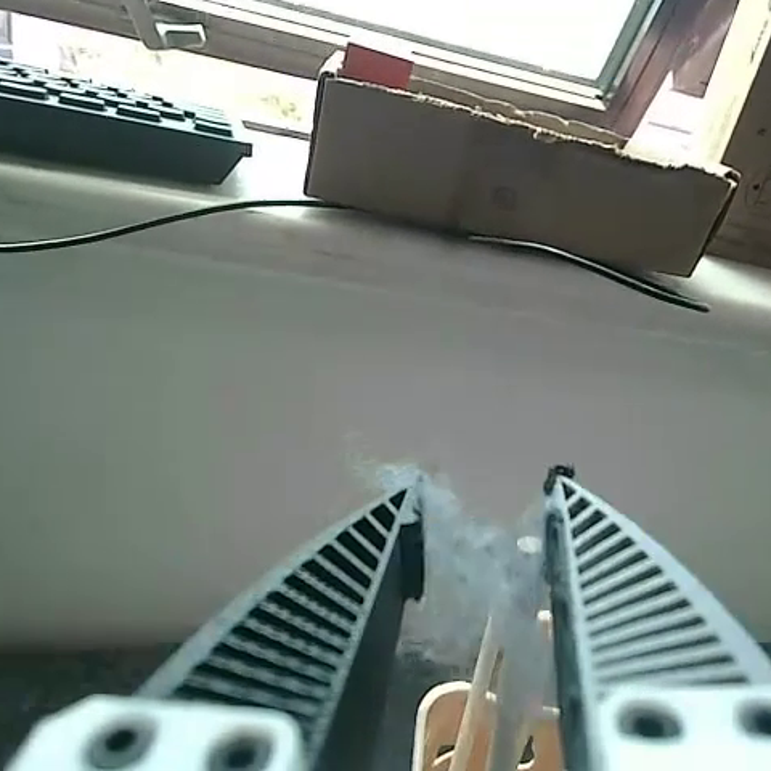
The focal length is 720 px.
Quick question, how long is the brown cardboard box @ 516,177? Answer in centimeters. Approx. 18.3 centimeters
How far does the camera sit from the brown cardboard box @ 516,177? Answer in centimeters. Approx. 30.9 centimeters
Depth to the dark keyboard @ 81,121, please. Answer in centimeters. Approx. 27.4 centimeters
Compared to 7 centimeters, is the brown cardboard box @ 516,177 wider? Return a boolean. False
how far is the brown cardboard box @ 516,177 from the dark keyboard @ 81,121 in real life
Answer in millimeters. Approx. 170 millimeters
